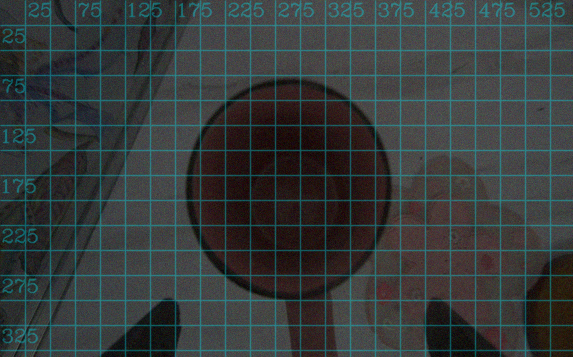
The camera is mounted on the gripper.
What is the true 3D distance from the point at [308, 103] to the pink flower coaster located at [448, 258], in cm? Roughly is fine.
19 centimeters
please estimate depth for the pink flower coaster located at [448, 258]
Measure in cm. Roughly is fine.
22 centimeters
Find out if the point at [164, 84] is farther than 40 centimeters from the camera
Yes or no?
no
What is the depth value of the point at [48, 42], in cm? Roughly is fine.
22 centimeters
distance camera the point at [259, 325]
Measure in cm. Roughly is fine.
22 centimeters
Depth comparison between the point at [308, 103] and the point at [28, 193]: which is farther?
the point at [28, 193]
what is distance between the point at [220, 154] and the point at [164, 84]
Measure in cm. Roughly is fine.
17 centimeters
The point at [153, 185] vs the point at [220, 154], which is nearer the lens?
the point at [220, 154]
